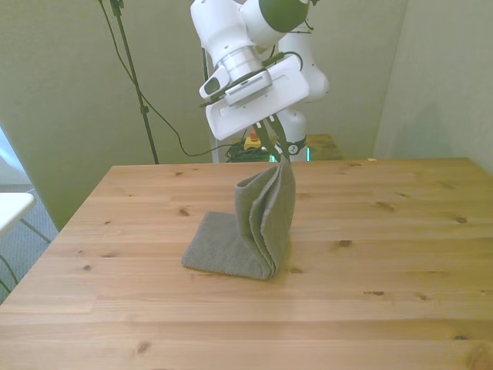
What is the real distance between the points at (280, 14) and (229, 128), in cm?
21.7
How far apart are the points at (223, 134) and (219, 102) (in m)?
0.060
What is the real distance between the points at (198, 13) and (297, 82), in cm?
21.3
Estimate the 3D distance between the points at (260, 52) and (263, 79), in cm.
10.7
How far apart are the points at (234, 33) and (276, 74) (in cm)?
10.1
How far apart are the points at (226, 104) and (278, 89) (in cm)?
10.0
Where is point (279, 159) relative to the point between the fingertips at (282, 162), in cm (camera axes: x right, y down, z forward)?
-0.7, -0.4, -1.1
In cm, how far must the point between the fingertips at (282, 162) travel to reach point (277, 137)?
5.0
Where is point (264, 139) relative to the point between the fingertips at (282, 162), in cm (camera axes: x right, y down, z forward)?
-3.6, -4.3, -1.4
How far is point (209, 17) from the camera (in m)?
0.528
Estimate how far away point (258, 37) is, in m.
0.583
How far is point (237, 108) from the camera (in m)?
0.573
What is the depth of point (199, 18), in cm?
53.7
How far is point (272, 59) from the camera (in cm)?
56.1
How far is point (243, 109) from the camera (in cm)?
57.1
